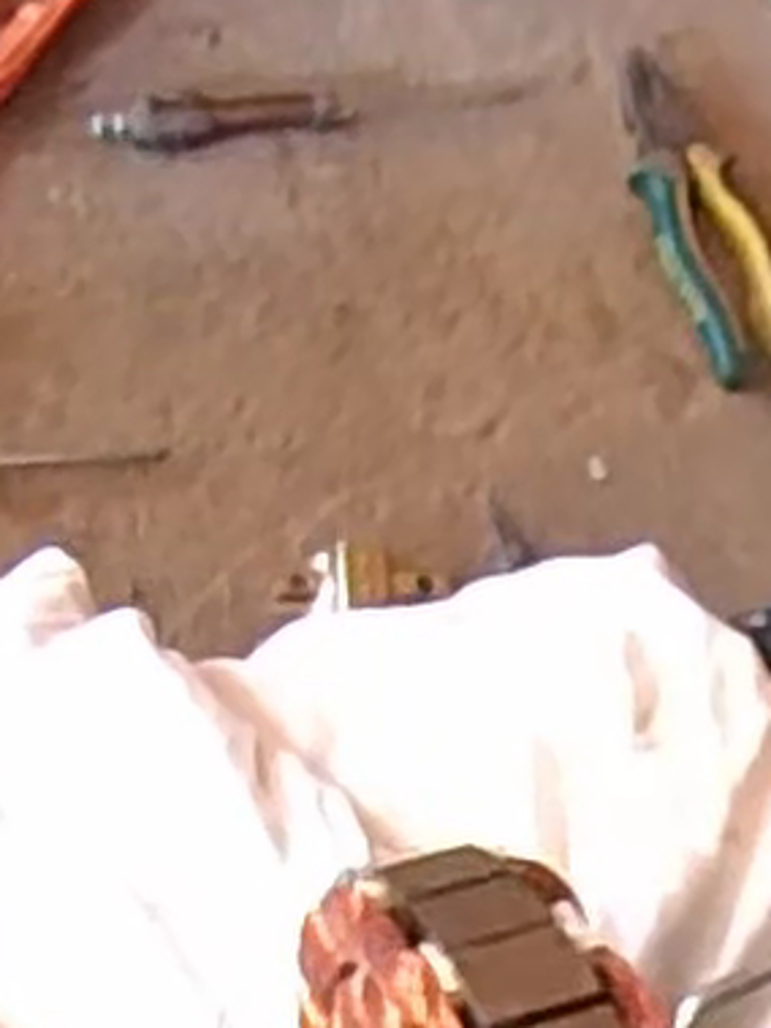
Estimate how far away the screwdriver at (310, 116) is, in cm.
93.5
